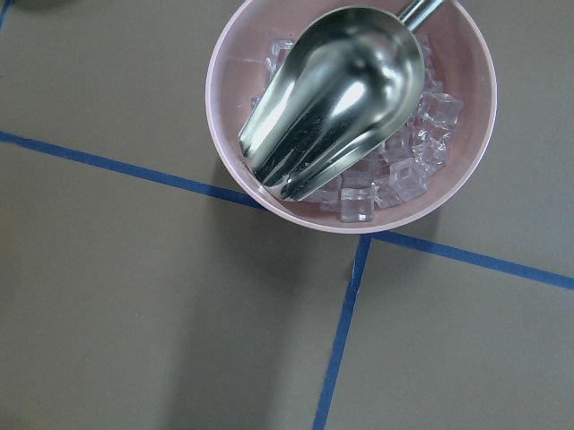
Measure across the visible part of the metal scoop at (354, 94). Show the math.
Physical size ~ 9.6 cm
Edge pixels: (290, 51), (401, 125)
Apparent size = sqrt((401 - 290)**2 + (125 - 51)**2) = 133 px
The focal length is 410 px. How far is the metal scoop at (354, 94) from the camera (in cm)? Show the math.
Depth = focal length * physical size / apparent size = 410 * 9.6 / 133 = 29.6 cm
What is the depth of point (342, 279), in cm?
36.3
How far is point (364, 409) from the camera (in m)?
0.349
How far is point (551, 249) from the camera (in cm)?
35.8
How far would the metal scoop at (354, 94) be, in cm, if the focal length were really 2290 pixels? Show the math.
Depth = focal length * physical size / apparent size = 2290 * 9.6 / 133 = 165.3 cm
